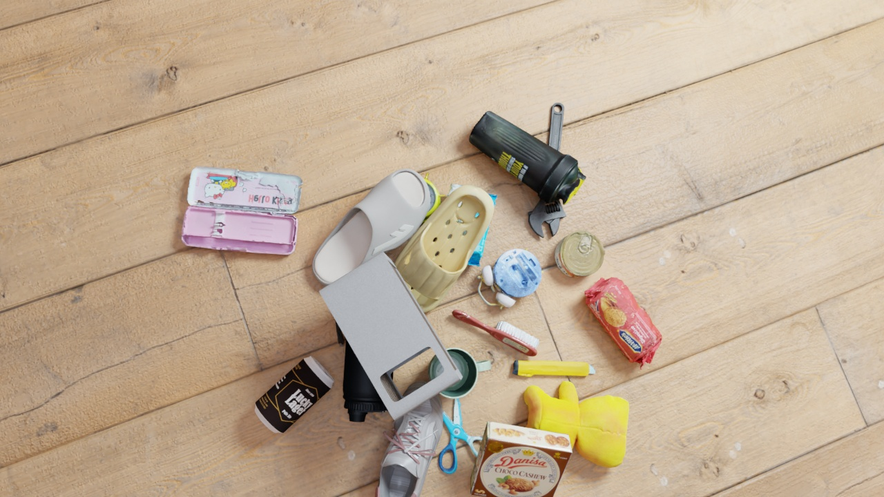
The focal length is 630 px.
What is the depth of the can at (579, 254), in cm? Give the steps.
Opposite edges: (554, 253), (604, 253)
Real size parallel to the image plane ~ 9.5 cm
Size in pixels = 604 - 554 = 50 px
Depth = focal length * real size / size in pixels = 630 * 9.5 / 50 = 119.7 cm
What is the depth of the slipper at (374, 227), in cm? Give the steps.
Opposite edges: (318, 280), (424, 178)
Real size parallel to the image plane ~ 25.8 cm
Size in pixels = sqrt((424 - 318)**2 + (280 - 178)**2) = 147 px
Depth = focal length * real size / size in pixels = 630 * 25.8 / 147 = 110.6 cm
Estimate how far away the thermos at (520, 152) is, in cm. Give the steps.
Opposite edges: (476, 122), (576, 191)
Real size parallel to the image plane ~ 22.5 cm
Size in pixels = sqrt((576 - 476)**2 + (191 - 122)**2) = 121 px
Depth = focal length * real size / size in pixels = 630 * 22.5 / 121 = 117.1 cm
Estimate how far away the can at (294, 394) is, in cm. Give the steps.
Opposite edges: (263, 423), (324, 367)
Real size parallel to the image plane ~ 14.2 cm
Size in pixels = sqrt((324 - 263)**2 + (423 - 367)**2) = 83 px
Depth = focal length * real size / size in pixels = 630 * 14.2 / 83 = 107.8 cm
